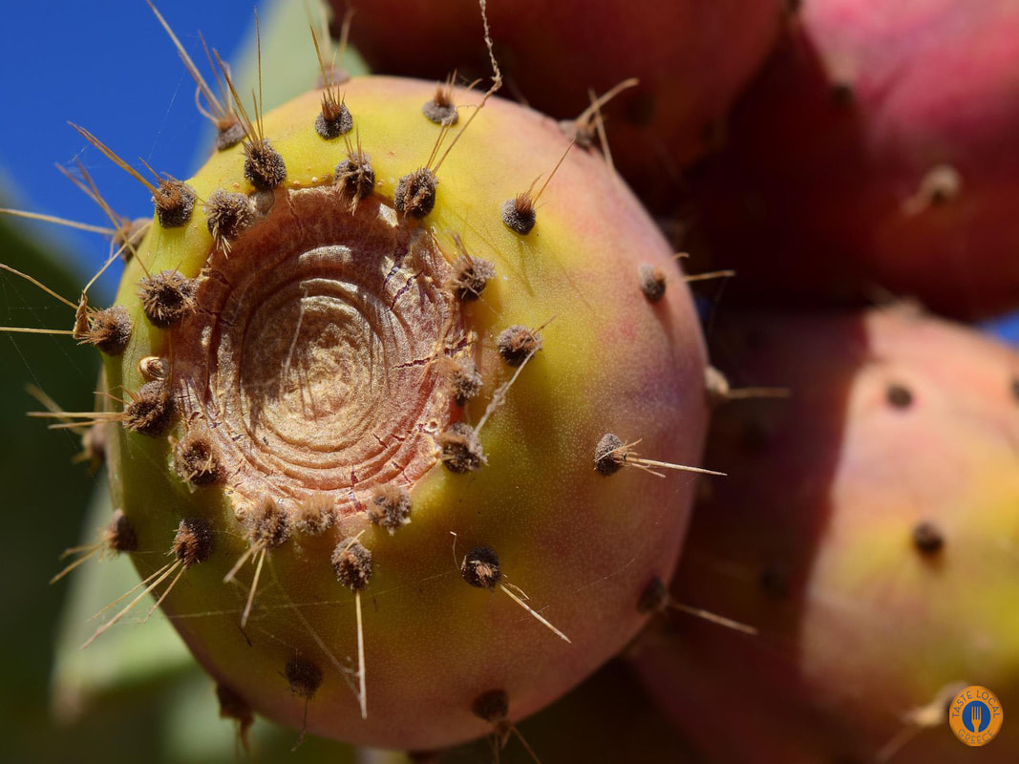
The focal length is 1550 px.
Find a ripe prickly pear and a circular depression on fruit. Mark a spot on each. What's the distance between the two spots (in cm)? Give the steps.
Ripe prickly pear: at (398, 413), depth: about 11.9 cm
Circular depression on fruit: at (320, 350), depth: about 12.1 cm
Gap in the image plane: about 0.8 cm
Depth gap = 12.1 - 11.9 = 0.2 cm
Straight-line distance = sqrt(gap in the image plane^2 + depth gap^2) = sqrt(0.8^2 + 0.2^2) = 0.8 cm
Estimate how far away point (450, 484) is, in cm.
11.6
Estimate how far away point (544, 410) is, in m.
0.118
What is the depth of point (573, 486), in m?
0.121
